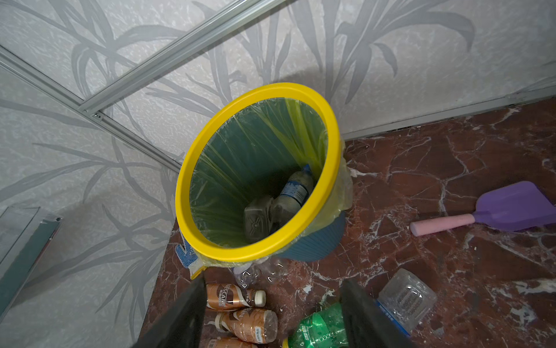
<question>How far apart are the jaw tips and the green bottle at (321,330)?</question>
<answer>Looks like 35.4 centimeters.</answer>
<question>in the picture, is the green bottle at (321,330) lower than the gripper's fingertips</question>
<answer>Yes.</answer>
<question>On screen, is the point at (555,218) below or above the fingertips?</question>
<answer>The point at (555,218) appears above the fingertips in the picture.</answer>
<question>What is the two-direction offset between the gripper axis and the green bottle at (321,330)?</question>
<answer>Move the gripper 9.6 centimeters to the right and 31.1 centimeters down.</answer>
